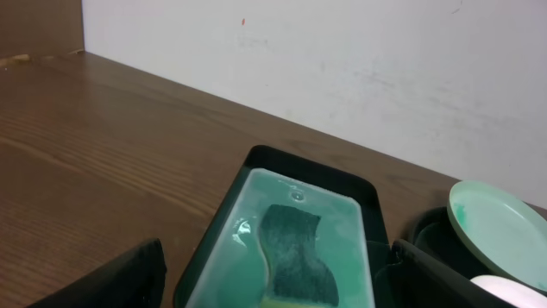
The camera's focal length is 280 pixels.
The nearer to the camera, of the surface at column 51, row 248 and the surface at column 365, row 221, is the surface at column 51, row 248.
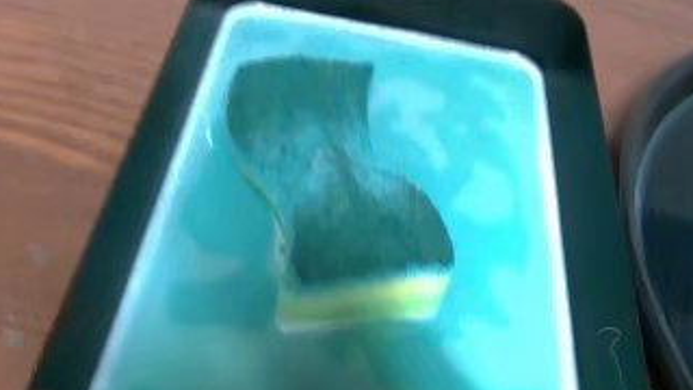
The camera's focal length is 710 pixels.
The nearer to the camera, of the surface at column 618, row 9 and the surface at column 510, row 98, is the surface at column 510, row 98.
